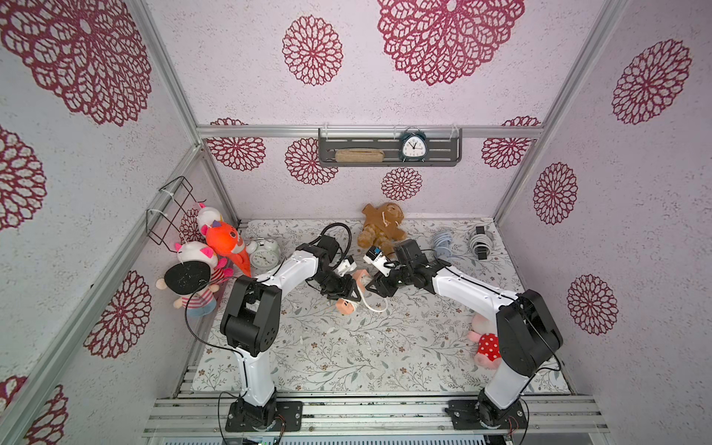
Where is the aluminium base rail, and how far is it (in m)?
(198, 416), 0.772 m
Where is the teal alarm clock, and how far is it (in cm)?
(413, 147), 91.5 cm
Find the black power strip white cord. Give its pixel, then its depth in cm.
(481, 243), 106.0 cm
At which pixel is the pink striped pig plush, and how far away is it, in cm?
(203, 252), 85.4 cm
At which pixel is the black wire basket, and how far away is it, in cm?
(165, 222), 76.9 cm
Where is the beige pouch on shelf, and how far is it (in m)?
(342, 155), 0.902 m
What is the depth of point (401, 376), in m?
0.825
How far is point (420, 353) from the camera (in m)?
0.868
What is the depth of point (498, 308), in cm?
50.2
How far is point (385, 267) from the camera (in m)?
0.797
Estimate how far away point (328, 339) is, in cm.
90.0
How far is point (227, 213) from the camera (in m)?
1.219
